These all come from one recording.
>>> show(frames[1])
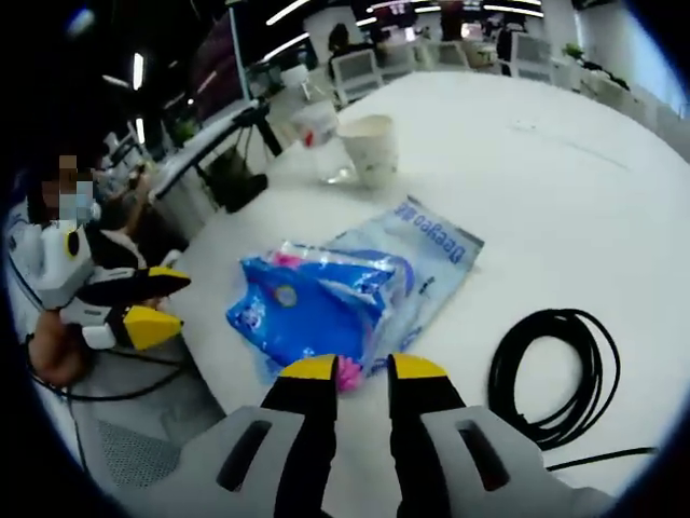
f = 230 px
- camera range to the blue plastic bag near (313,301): 16.5 cm
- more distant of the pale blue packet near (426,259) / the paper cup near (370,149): The paper cup
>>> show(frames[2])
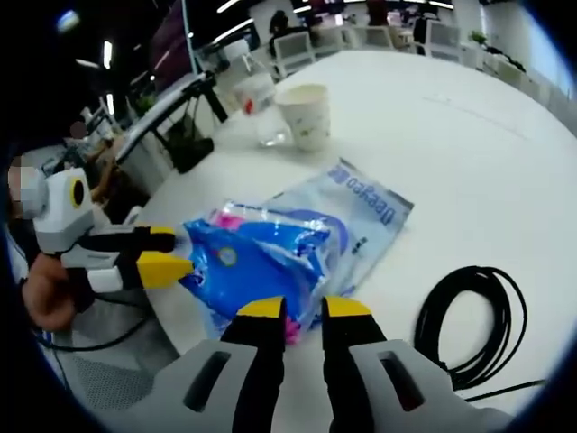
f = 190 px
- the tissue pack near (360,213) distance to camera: 16.7 cm
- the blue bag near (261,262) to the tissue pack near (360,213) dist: 9.5 cm
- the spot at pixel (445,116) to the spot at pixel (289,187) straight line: 30.3 cm
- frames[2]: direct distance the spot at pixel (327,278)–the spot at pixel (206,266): 10.2 cm
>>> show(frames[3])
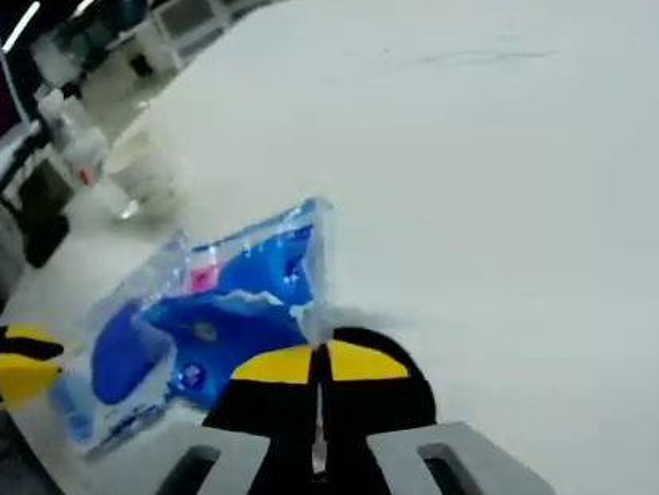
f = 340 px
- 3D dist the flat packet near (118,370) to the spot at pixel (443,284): 25.4 cm
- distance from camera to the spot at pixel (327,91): 38.1 cm
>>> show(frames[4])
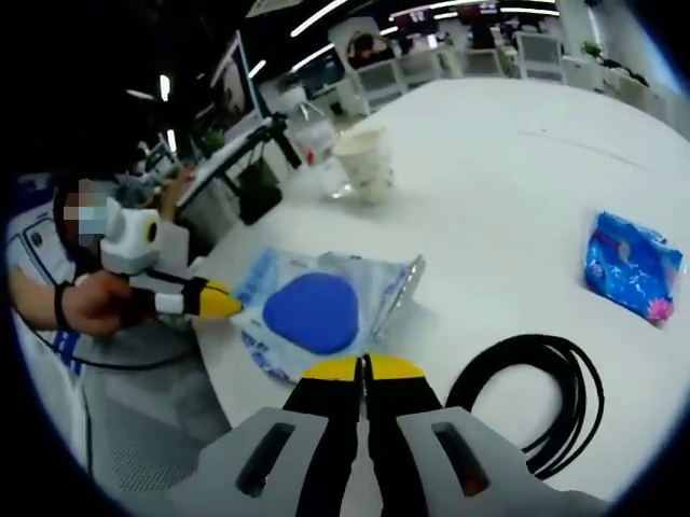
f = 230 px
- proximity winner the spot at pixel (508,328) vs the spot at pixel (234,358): The spot at pixel (508,328)
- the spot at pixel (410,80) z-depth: 211.8 cm
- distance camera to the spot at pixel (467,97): 47.5 cm
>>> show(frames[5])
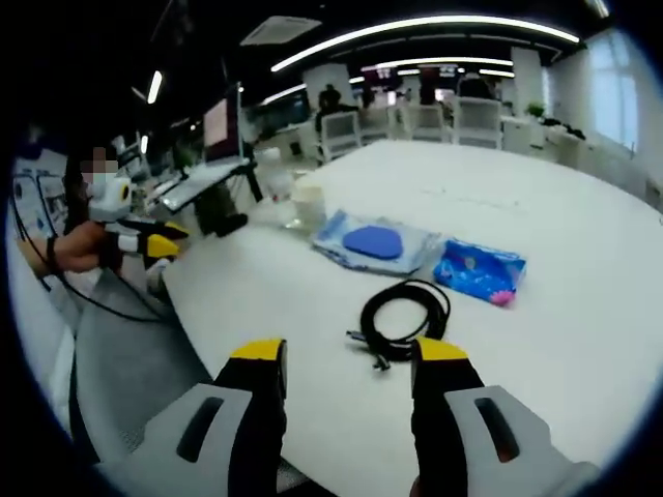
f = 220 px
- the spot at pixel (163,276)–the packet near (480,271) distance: 67.6 cm
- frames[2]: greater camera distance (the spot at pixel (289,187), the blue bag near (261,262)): The spot at pixel (289,187)
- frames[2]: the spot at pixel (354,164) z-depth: 21.9 cm
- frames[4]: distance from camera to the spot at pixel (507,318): 13.6 cm
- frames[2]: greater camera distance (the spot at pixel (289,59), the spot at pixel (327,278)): The spot at pixel (289,59)
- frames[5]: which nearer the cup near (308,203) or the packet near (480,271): The packet
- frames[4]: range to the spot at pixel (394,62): 171.0 cm
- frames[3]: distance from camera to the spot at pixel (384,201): 25.5 cm
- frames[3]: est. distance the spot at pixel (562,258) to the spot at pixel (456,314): 8.0 cm
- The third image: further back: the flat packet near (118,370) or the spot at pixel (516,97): The spot at pixel (516,97)
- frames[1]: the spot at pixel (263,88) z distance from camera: 318.0 cm
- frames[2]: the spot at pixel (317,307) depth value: 12.9 cm
